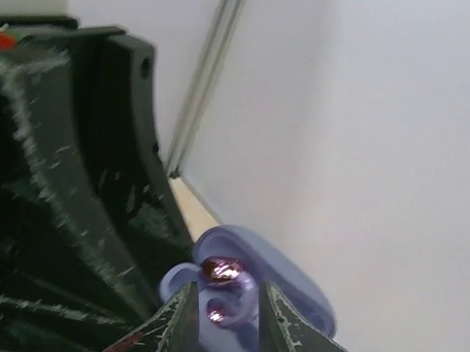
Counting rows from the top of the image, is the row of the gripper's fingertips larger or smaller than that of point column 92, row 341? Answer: The row number is smaller for the gripper's fingertips.
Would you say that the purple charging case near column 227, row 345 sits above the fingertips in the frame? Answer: No.
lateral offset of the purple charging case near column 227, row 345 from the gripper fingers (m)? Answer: It comes to 0.001 m left.
